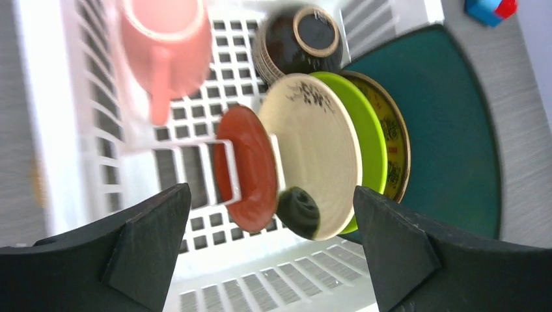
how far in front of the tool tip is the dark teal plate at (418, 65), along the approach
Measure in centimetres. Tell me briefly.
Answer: About 11.0 cm.
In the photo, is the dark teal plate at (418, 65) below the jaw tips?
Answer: No.
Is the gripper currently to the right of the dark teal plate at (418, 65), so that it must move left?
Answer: No.
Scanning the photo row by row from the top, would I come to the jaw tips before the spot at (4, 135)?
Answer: No.
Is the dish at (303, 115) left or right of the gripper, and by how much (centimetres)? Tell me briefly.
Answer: About 2.9 cm to the right, I think.
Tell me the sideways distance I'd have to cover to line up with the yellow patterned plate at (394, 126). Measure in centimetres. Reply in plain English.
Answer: 9.5 cm to the right to line up with the yellow patterned plate at (394, 126).
